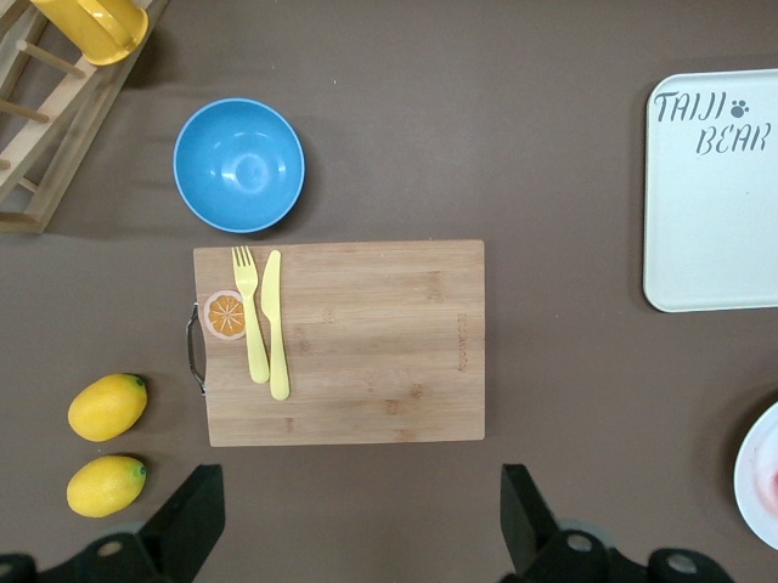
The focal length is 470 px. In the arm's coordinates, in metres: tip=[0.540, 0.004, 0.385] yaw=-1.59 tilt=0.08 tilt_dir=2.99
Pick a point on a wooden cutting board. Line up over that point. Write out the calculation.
Wooden cutting board: at (384, 316)
Going straight down, the gripper lands at: (387, 297)
Gap right in the picture ≈ -0.004 m
Gap up in the picture ≈ -0.022 m
Picture right, in the arm's axes = (cos(yaw), sin(yaw)) = (cos(-1.59), sin(-1.59)) = (-0.019, -1.000)
Picture up, in the arm's axes = (-sin(yaw), cos(yaw)) = (1.000, -0.019)
Move = gap right * picture right + gap up * picture up = -0.004 * (-0.019, -1.000) + (-0.022) * (1.000, -0.019) = (-0.022, 0.004) m
New position = tip + move = (0.540, 0.004) + (-0.022, 0.004) = (0.518, 0.008) m
Distance to move = sqrt((-0.022)^2 + 0.004^2) = 0.022 m
Lined up already (within 0.02 m)? 0.022 >= 0.02, so no
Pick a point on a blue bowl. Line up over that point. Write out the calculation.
Blue bowl: at (238, 163)
Going straight down, the gripper lands at: (387, 297)
Gap right in the picture ≈ -0.161 m
Gap up in the picture ≈ 0.153 m
Picture right, in the arm's axes = (cos(yaw), sin(yaw)) = (cos(-1.59), sin(-1.59)) = (-0.019, -1.000)
Picture up, in the arm's axes = (-sin(yaw), cos(yaw)) = (1.000, -0.019)
Move = gap right * picture right + gap up * picture up = -0.161 * (-0.019, -1.000) + 0.153 * (1.000, -0.019) = (0.156, 0.158) m
New position = tip + move = (0.540, 0.004) + (0.156, 0.158) = (0.696, 0.162) m
Distance to move = sqrt(0.156^2 + 0.158^2) = 0.222 m
Lined up already (within 0.02 m)? 0.222 >= 0.02, so no
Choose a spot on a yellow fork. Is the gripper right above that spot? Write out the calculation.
Yellow fork: at (247, 279)
Going straight down, the gripper lands at: (387, 297)
Gap right in the picture ≈ -0.157 m
Gap up in the picture ≈ 0.024 m
Picture right, in the arm's axes = (cos(yaw), sin(yaw)) = (cos(-1.59), sin(-1.59)) = (-0.019, -1.000)
Picture up, in the arm's axes = (-sin(yaw), cos(yaw)) = (1.000, -0.019)
Move = gap right * picture right + gap up * picture up = -0.157 * (-0.019, -1.000) + 0.024 * (1.000, -0.019) = (0.027, 0.157) m
New position = tip + move = (0.540, 0.004) + (0.027, 0.157) = (0.567, 0.161) m
Distance to move = sqrt(0.027^2 + 0.157^2) = 0.159 m
Lined up (within 0.02 m)? 0.159 >= 0.02, so no
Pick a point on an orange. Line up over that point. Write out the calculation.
Orange: at (223, 310)
Going straight down, the gripper lands at: (387, 297)
Gap right in the picture ≈ -0.189 m
Gap up in the picture ≈ -0.011 m
Picture right, in the arm's axes = (cos(yaw), sin(yaw)) = (cos(-1.59), sin(-1.59)) = (-0.019, -1.000)
Picture up, in the arm's axes = (-sin(yaw), cos(yaw)) = (1.000, -0.019)
Move = gap right * picture right + gap up * picture up = -0.189 * (-0.019, -1.000) + (-0.011) * (1.000, -0.019) = (-0.007, 0.189) m
New position = tip + move = (0.540, 0.004) + (-0.007, 0.189) = (0.533, 0.193) m
Distance to move = sqrt((-0.007)^2 + 0.189^2) = 0.189 m
Lined up already (within 0.02 m)? 0.189 >= 0.02, so no
